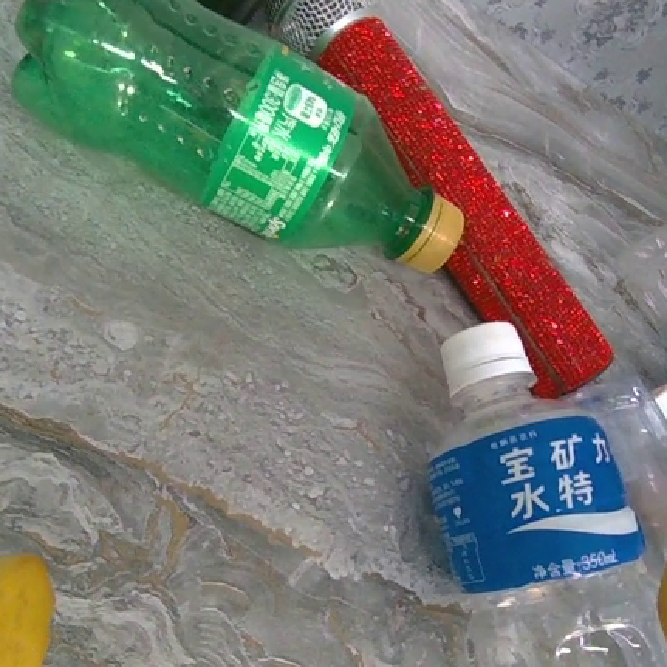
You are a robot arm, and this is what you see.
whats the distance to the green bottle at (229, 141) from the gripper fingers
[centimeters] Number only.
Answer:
15
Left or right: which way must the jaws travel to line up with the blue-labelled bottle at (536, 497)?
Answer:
right
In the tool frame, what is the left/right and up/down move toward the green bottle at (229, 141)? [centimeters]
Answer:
left: 4, then up: 5
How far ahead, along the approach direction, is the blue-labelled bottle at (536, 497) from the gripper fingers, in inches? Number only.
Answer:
3
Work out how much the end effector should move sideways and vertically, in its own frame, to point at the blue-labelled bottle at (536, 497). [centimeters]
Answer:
right: 6, then down: 4
